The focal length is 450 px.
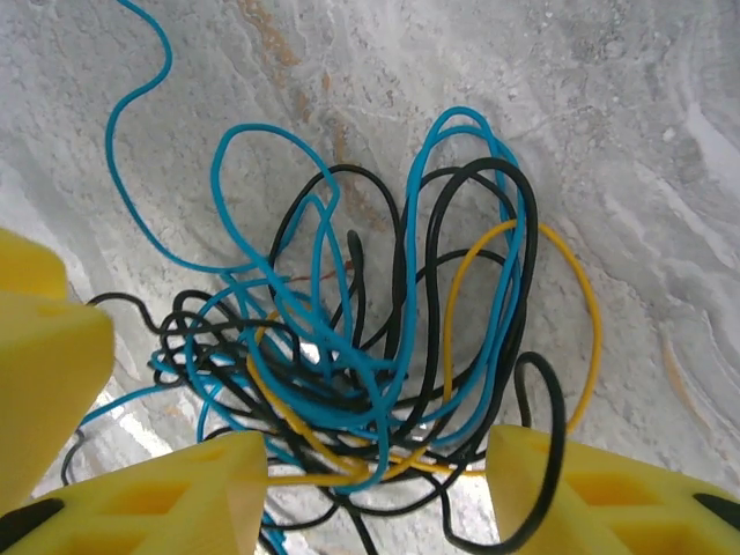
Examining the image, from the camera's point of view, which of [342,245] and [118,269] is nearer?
[342,245]

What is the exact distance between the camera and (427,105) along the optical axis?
0.12 m

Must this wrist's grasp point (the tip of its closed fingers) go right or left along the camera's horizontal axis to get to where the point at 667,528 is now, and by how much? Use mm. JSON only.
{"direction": "right", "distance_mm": 38}

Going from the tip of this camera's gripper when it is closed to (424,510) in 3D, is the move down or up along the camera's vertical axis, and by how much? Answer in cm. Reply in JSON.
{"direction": "down", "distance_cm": 3.2}

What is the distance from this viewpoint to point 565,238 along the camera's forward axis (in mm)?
114

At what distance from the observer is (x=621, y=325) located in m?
0.11

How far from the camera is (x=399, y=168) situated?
12.4 centimetres

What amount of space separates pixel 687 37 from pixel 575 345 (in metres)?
0.08

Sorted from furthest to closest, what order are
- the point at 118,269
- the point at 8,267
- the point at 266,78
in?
the point at 118,269, the point at 266,78, the point at 8,267

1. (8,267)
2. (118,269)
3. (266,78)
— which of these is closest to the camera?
(8,267)

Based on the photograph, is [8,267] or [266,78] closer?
[8,267]

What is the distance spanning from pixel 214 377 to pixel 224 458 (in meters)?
0.05

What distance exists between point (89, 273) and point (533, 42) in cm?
15.6

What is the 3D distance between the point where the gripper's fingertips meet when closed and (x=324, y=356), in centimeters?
3.3

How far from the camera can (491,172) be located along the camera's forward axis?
11.7 cm

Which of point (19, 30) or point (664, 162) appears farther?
point (19, 30)

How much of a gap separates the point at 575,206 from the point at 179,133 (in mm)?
118

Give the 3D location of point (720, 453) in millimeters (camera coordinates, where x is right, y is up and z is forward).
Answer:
(85, -43, 109)

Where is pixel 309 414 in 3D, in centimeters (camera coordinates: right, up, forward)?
(-1.5, -3.4, 11.1)

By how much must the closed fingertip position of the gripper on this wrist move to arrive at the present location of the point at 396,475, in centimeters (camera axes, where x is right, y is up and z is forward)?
(0.6, -2.0, 3.4)

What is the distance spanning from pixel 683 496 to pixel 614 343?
0.06 meters

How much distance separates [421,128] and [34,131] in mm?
137

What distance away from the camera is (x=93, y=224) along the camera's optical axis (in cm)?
15.4

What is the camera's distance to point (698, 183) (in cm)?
10.5

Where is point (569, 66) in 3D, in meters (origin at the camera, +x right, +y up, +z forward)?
(0.049, 0.052, 0.110)

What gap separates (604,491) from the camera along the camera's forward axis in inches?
2.85

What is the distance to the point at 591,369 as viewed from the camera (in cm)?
11.4
